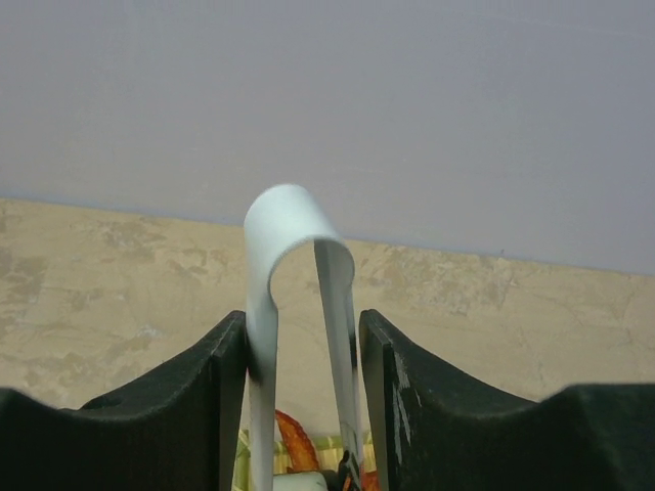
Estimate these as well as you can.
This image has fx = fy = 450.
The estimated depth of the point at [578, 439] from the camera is 3.8 cm.
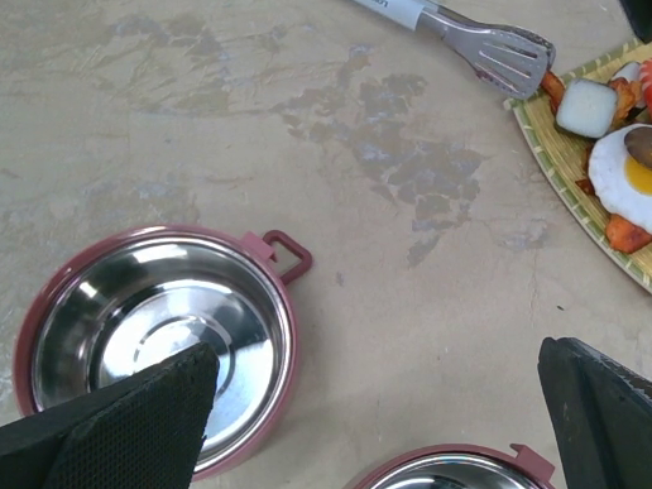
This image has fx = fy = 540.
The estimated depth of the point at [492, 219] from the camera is 41.6 cm.
